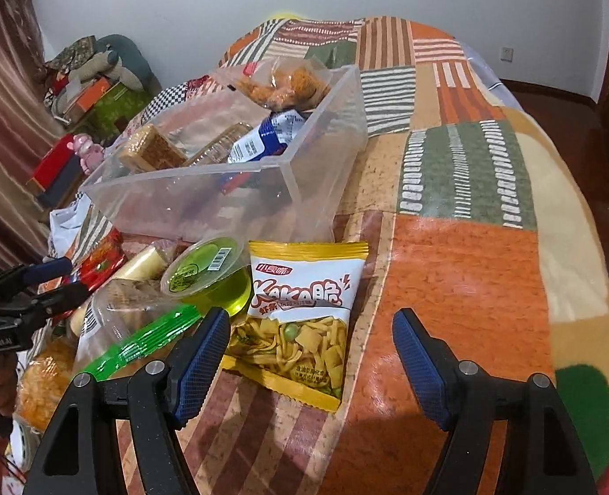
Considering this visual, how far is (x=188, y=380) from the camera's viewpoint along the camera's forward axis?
0.228 feet

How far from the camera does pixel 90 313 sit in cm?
10.5

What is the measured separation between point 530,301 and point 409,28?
0.62 metres

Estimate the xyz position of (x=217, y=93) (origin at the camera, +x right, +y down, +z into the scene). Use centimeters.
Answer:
(-9.4, -16.5, 25.2)

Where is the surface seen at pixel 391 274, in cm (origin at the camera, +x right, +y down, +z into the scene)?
(5.0, 1.6, 15.3)

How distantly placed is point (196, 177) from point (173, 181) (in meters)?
0.02

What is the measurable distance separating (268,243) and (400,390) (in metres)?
0.10

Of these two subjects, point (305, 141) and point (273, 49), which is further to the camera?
point (273, 49)

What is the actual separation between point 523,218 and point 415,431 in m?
0.15

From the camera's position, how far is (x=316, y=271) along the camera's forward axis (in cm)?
13.4

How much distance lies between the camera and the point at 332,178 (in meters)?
0.17

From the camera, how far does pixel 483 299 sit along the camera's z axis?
0.12 metres

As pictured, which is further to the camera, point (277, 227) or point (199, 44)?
point (199, 44)

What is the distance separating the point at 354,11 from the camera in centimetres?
99.8

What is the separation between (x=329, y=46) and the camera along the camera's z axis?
47.2 cm

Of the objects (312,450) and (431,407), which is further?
(312,450)

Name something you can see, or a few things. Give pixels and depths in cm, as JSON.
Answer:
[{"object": "flat yellow-and-white chip packet", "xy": [300, 318], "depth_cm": 12.7}, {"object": "slim bright green stick pack", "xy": [140, 342], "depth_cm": 10.5}]

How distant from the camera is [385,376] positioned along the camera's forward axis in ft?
0.38
